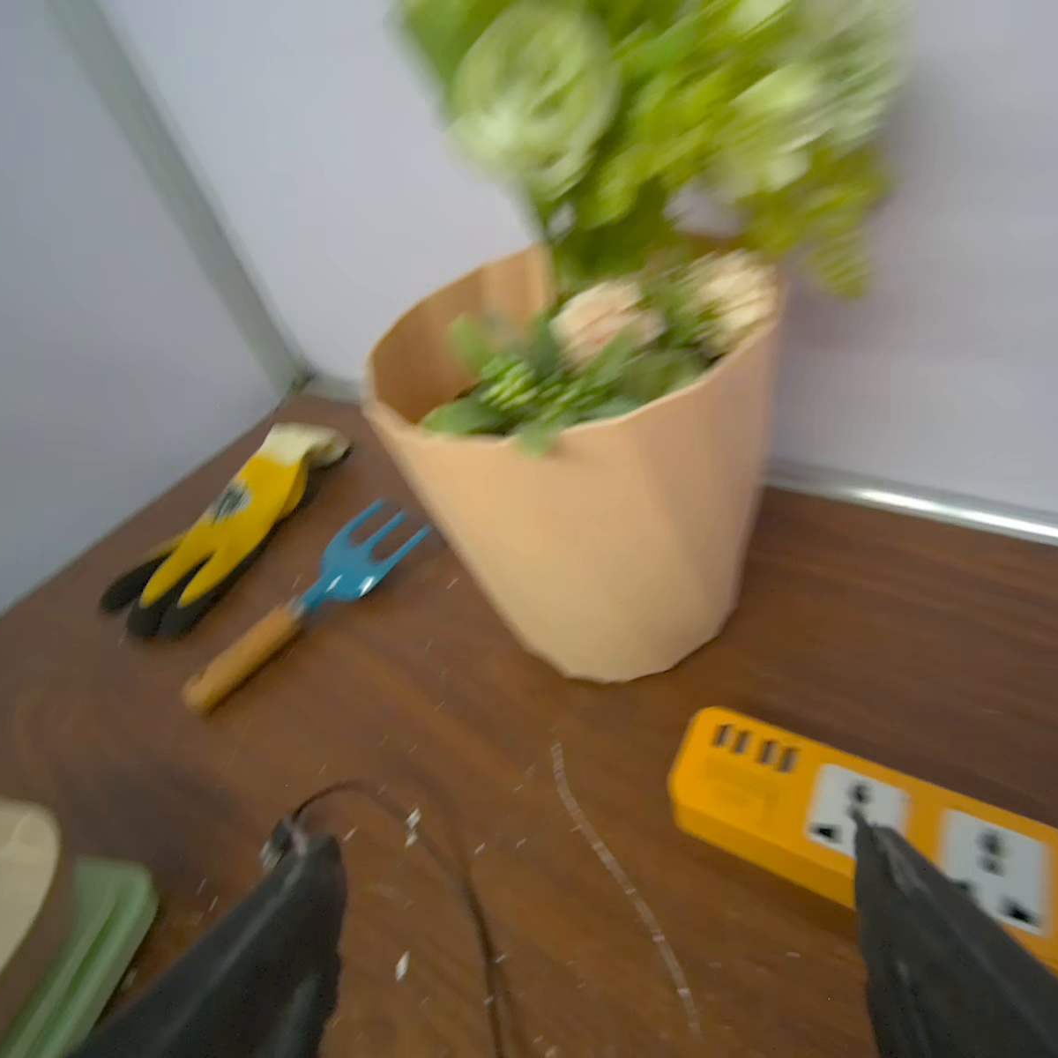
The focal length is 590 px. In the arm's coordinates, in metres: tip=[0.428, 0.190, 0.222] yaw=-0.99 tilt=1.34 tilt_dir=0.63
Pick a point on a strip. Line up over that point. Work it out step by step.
Strip: at (760, 786)
Going straight down, the gripper lands: below the image
Gap right in the image ~ 0.048 m
Gap up in the image ~ 0.097 m
Image right, in the arm's axes = (cos(yaw), sin(yaw)) = (cos(-0.99), sin(-0.99)) = (0.549, -0.836)
Image up, in the arm's axes = (-sin(yaw), cos(yaw)) = (0.836, 0.549)
Move = gap right * image right + gap up * image up = 0.048 * (0.549, -0.836) + 0.097 * (0.836, 0.549) = (0.107, 0.013) m
New position = tip + move = (0.428, 0.190) + (0.107, 0.013) = (0.535, 0.203) m
Length of the move = sqrt(0.107**2 + 0.013**2) = 0.108 m
Lined up before the move (within 0.02 m)? 0.108 >= 0.02, so no
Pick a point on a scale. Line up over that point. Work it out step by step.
Scale: at (108, 925)
Going straight down, the gripper lands: below the image
Gap right in the image ~ -0.278 m
Gap up in the image ~ 0.067 m
Image right, in the arm's axes = (cos(yaw), sin(yaw)) = (cos(-0.99), sin(-0.99)) = (0.549, -0.836)
Image up, in the arm's axes = (-sin(yaw), cos(yaw)) = (0.836, 0.549)
Move = gap right * image right + gap up * image up = -0.278 * (0.549, -0.836) + 0.067 * (0.836, 0.549) = (-0.097, 0.269) m
New position = tip + move = (0.428, 0.190) + (-0.097, 0.269) = (0.331, 0.459) m
Length of the move = sqrt((-0.097)**2 + 0.269**2) = 0.286 m
Lined up before the move (within 0.02 m)? 0.286 >= 0.02, so no
